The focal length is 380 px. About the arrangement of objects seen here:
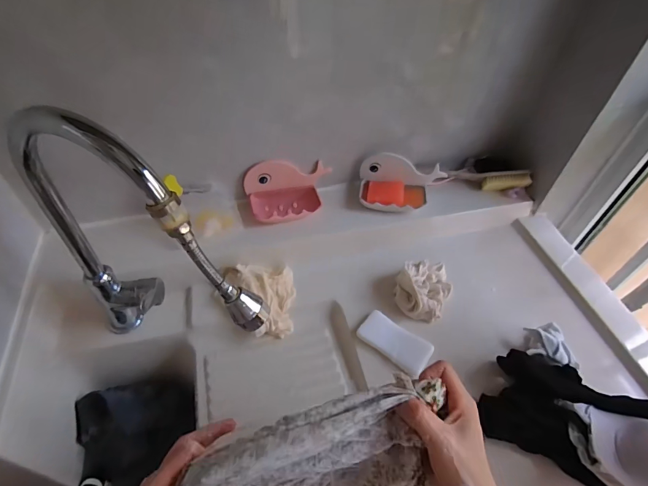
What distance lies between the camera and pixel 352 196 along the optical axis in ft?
2.297

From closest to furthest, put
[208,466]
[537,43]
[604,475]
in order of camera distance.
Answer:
[208,466] → [604,475] → [537,43]

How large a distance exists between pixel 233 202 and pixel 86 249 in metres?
0.251

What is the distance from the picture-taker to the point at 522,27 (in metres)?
0.673

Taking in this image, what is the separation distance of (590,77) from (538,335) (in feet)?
1.375

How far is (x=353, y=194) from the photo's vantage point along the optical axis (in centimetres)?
70.4

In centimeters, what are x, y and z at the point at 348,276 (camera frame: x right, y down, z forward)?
(4.2, 5.7, 64.9)

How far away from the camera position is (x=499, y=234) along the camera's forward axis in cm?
73.6

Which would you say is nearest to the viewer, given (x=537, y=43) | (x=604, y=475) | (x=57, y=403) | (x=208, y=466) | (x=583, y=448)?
(x=208, y=466)

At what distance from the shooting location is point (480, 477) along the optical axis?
332 mm

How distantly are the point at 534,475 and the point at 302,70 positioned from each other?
26.01 inches

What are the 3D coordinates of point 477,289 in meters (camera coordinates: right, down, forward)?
(0.267, 0.082, 0.661)

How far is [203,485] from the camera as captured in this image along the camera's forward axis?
1.049 ft

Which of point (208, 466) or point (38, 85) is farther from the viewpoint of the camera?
point (38, 85)

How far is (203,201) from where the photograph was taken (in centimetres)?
65.2

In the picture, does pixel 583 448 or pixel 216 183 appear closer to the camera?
pixel 583 448

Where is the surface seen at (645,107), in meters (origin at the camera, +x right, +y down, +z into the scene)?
(0.532, -0.225, 0.631)

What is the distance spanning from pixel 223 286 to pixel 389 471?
25.7cm

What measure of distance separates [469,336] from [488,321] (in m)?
0.043

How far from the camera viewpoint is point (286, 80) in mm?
612

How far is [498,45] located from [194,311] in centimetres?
71.1

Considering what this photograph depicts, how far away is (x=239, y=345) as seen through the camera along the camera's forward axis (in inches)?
23.23

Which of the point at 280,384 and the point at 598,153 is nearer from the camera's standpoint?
the point at 280,384
